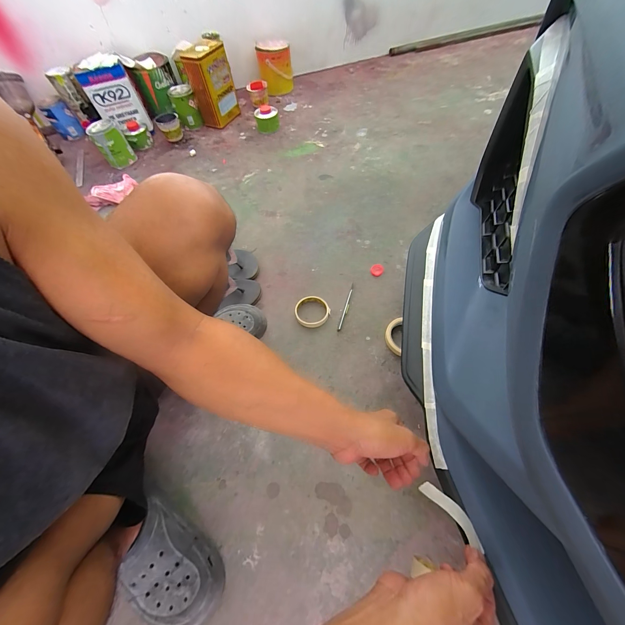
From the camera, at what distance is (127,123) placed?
3.664 ft

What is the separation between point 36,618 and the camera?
206mm

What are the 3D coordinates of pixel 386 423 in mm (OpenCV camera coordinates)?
(87, 132, 320)

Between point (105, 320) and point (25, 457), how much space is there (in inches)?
4.19

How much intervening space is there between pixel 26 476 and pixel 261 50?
1570 millimetres

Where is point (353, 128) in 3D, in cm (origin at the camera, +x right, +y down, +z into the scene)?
(16.7, -74.9, 109.8)

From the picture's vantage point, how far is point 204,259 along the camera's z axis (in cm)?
35.7

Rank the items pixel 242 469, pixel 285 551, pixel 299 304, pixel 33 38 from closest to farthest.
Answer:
1. pixel 285 551
2. pixel 242 469
3. pixel 299 304
4. pixel 33 38

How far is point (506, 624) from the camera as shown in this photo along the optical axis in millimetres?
279

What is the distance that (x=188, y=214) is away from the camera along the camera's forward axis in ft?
1.040

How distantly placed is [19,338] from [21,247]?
57 mm

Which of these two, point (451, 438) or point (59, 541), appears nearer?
point (59, 541)

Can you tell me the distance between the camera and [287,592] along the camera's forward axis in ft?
1.450

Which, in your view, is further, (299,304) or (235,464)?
(299,304)

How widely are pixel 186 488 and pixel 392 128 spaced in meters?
1.322

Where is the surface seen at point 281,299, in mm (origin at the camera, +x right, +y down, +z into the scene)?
(-83, -34, 715)

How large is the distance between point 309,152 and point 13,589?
118.8 centimetres

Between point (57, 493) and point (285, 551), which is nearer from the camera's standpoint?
point (57, 493)

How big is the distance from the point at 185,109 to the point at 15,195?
1.312 meters

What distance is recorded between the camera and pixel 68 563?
9.74 inches

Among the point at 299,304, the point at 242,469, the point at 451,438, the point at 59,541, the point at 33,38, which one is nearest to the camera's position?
the point at 59,541

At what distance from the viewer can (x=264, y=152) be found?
41.43 inches

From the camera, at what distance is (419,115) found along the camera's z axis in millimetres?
1081
